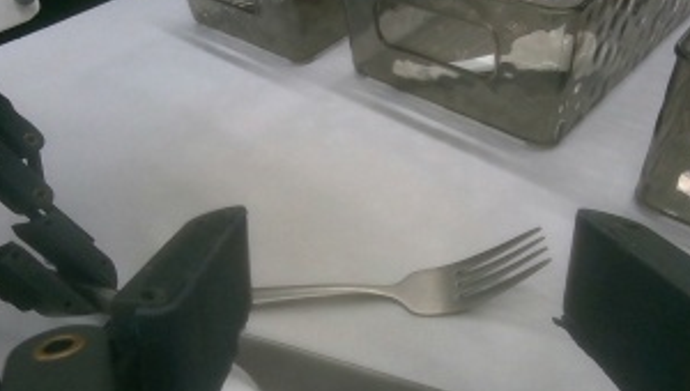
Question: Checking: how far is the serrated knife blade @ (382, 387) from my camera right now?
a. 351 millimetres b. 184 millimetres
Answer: b

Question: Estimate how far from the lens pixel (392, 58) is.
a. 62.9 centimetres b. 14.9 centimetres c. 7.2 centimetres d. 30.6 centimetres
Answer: d

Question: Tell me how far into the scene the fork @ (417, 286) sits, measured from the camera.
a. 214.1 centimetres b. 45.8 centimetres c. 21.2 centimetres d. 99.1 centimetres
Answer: c

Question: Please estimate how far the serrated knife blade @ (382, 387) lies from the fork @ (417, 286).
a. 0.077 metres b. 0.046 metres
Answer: b

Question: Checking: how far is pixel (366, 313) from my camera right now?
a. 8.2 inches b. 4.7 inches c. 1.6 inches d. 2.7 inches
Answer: a

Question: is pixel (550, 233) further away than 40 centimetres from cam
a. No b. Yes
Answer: a

